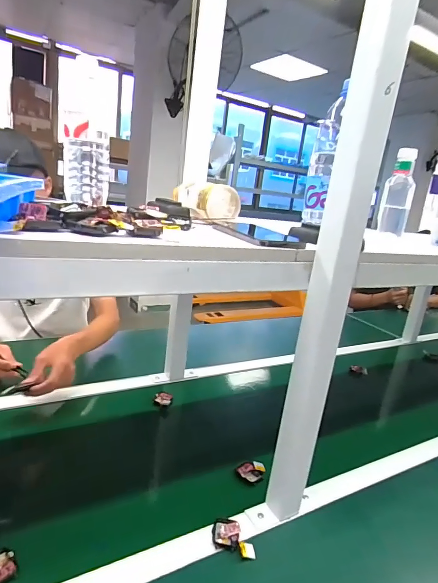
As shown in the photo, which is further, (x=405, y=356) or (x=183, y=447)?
(x=405, y=356)

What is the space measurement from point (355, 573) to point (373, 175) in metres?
0.505

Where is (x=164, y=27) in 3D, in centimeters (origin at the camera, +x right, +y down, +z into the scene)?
(-33.3, -161.3, 228.2)

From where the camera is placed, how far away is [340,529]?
1.764 ft

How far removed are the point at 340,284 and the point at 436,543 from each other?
17.20 inches

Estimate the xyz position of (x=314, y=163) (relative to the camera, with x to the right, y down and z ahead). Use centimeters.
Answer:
(15.2, -20.3, 59.1)

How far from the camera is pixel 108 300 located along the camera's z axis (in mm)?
1041

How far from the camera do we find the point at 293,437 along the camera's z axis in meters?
0.539

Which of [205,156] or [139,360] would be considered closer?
[205,156]

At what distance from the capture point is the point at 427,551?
1.791 feet

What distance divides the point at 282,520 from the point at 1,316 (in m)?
0.885

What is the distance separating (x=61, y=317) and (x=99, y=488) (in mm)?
562

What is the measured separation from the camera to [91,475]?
1.184 m

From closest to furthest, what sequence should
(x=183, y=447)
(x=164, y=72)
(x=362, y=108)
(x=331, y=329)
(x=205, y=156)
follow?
(x=362, y=108)
(x=331, y=329)
(x=205, y=156)
(x=183, y=447)
(x=164, y=72)

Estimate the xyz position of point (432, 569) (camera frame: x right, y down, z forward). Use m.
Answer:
(0.295, 0.384, 0.517)

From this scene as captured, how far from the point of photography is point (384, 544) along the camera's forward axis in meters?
0.545

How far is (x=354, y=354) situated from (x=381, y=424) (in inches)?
11.37

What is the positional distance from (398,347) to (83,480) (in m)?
1.156

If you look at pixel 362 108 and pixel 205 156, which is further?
pixel 205 156

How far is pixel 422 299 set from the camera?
1.281m

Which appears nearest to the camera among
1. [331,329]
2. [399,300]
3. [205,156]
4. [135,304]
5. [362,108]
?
[362,108]

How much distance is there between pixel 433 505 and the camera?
60.2cm

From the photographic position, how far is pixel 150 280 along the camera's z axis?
40.5 centimetres
